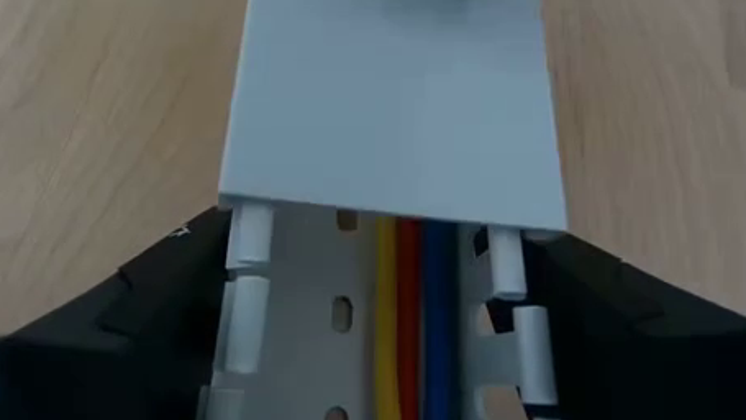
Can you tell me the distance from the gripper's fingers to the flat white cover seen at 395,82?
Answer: 39 mm
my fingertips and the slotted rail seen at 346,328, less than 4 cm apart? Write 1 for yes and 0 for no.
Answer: 1
